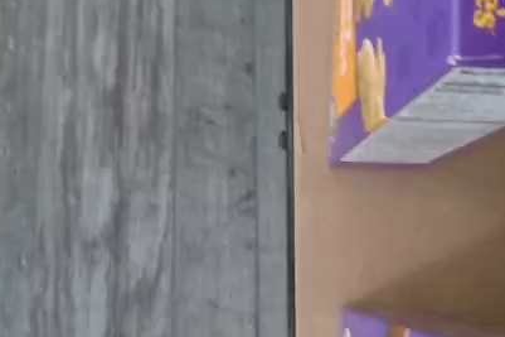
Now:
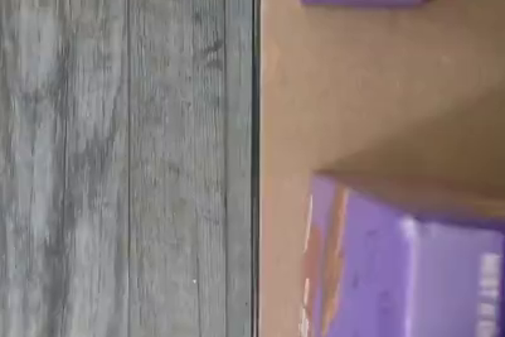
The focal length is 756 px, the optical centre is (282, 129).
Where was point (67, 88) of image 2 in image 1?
[121, 236]
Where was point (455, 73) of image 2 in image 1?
[456, 222]
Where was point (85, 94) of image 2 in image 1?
[136, 240]
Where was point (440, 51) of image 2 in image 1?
[443, 204]
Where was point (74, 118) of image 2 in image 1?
[127, 261]
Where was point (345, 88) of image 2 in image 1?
[367, 236]
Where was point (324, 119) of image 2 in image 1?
[350, 262]
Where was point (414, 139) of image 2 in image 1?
[426, 278]
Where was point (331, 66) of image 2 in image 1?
[354, 217]
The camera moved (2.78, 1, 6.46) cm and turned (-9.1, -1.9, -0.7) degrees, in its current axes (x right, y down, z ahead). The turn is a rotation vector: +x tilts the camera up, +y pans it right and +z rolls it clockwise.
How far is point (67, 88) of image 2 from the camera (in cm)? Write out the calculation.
In image 1: (121, 236)
Lens distortion: small
Without the rotation = (121, 236) rotated by (9.1, 1.9, 0.7) degrees = (148, 113)
Disparity in x = 148 − 67 = 81 px
Pixels from centre = 148 − 282 = -134 px
Depth = (focal length × move right − pixels from centre × move ahead) / disparity = (756 × 2.78 − (-134) × 6.46) / 81 = (2101.68 − (-865.64)) / 81 = 2967.32 / 81 = 36.6 cm
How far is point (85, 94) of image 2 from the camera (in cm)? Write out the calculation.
In image 1: (136, 240)
Lens distortion: small
Without the rotation = (136, 240) rotated by (9.1, 1.9, 0.7) degrees = (163, 117)
Disparity in x = 163 − 85 = 78 px
Pixels from centre = 163 − 282 = -119 px
Depth = (focal length × move right − pixels from centre × move ahead) / disparity = (756 × 2.78 − (-119) × 6.46) / 78 = (2101.68 − (-768.74)) / 78 = 2870.42 / 78 = 36.8 cm
